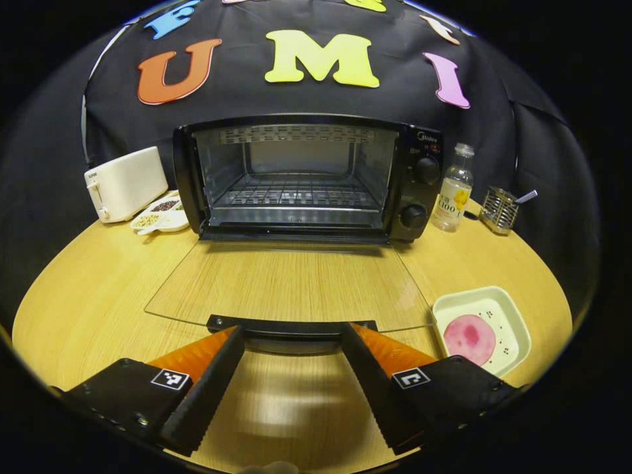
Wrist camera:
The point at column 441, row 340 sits 0.153 m from the camera.
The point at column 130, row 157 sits 0.290 m from the camera.
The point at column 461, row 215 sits 0.328 m from the camera.
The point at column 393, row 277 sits 0.248 m from the camera.
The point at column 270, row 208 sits 0.273 m from the camera.
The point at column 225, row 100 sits 0.435 m from the camera.
